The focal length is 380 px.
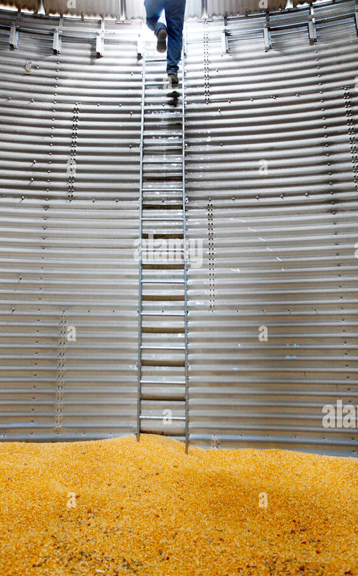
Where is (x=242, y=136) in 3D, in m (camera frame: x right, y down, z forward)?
(0.91, -2.19, 5.50)

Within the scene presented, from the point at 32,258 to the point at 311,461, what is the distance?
3991mm

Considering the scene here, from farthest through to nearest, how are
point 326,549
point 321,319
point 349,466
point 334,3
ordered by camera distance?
point 334,3 > point 321,319 > point 349,466 > point 326,549

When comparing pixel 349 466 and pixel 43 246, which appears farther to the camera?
pixel 43 246

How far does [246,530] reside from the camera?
102 inches

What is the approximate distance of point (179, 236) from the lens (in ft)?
16.6

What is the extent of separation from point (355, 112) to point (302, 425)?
4.21m

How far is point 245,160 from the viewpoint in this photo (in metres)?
5.37

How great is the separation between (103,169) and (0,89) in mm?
2078

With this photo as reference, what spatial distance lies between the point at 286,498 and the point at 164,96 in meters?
5.45

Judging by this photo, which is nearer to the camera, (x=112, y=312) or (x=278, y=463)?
(x=278, y=463)

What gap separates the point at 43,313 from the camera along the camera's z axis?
4.72 metres

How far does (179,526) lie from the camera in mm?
2601

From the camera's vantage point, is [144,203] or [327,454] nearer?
[327,454]

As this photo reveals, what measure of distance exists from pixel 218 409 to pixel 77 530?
7.39 ft

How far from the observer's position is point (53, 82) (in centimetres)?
576

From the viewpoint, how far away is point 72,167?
5.31 meters

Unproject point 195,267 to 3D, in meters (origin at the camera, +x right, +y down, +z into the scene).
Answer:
(0.21, -0.26, 4.95)

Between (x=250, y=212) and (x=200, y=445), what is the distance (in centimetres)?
296

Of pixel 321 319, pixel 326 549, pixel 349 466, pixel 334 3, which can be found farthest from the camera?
pixel 334 3

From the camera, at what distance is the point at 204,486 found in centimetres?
323

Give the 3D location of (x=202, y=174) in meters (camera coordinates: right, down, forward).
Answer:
(0.33, -1.59, 5.33)

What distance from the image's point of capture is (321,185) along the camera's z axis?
513 cm
